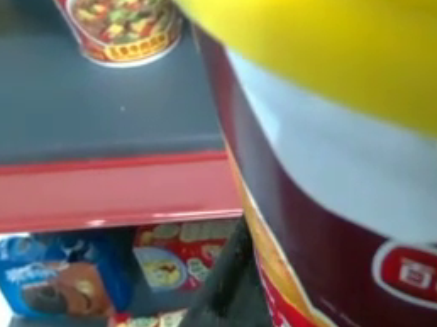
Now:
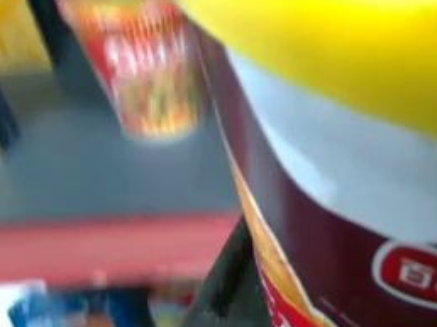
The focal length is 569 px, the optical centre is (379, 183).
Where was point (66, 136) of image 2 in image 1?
[20, 65]
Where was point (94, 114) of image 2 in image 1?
[49, 40]
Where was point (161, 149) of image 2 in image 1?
[129, 78]
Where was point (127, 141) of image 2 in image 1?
[89, 68]
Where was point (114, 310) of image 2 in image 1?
[98, 258]
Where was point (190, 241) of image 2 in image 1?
[163, 183]
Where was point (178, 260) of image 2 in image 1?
[151, 205]
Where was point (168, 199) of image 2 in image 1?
[136, 135]
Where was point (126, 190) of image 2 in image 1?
[88, 126]
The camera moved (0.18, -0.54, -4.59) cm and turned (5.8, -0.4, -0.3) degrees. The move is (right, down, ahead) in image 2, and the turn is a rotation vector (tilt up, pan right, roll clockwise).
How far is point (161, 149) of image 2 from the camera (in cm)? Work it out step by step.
Match in image 1: (129, 78)
Lens distortion: small
Corrected for the turn = (129, 78) rotated by (-5.8, 0.4, 0.3) degrees = (137, 136)
Shift in x = 137 - 161 = -24 px
Pixels from centre = 137 - 379 = -242 px
Depth = (focal length * move right - pixels from centre * move ahead) / shift = (569 * 0.18 - (-242) * (-4.59)) / (-24) = (102.42 - 1110.78) / (-24) = -1008.36 / (-24) = 42.0 cm
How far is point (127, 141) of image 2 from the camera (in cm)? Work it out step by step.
Match in image 1: (89, 68)
Lens distortion: small
Corrected for the turn = (89, 68) rotated by (-5.8, 0.4, 0.3) degrees = (99, 126)
Shift in x = 99 - 127 = -28 px
Pixels from centre = 99 - 379 = -280 px
Depth = (focal length * move right - pixels from centre * move ahead) / shift = (569 * 0.18 - (-280) * (-4.59)) / (-28) = (102.42 - 1285.2) / (-28) = -1182.78 / (-28) = 42.2 cm
